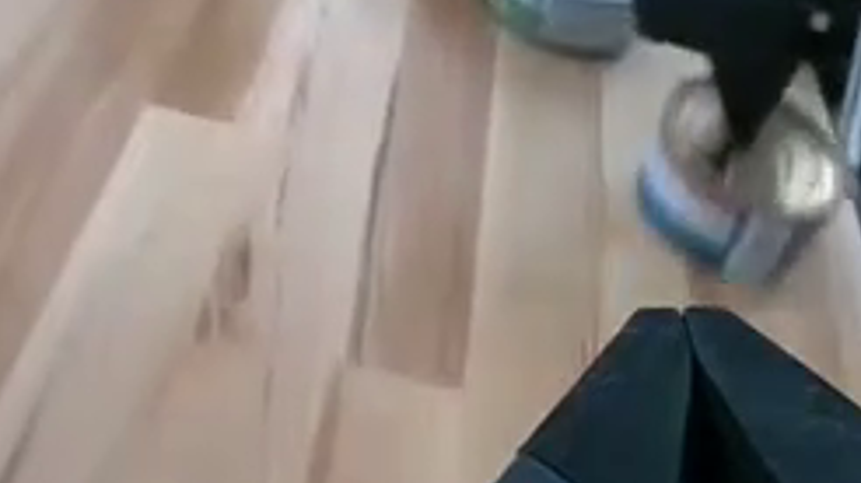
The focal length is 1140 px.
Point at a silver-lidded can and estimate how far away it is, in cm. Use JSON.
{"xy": [740, 211], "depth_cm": 46.2}
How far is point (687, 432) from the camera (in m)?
0.080
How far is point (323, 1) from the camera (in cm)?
51.7
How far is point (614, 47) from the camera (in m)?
0.564
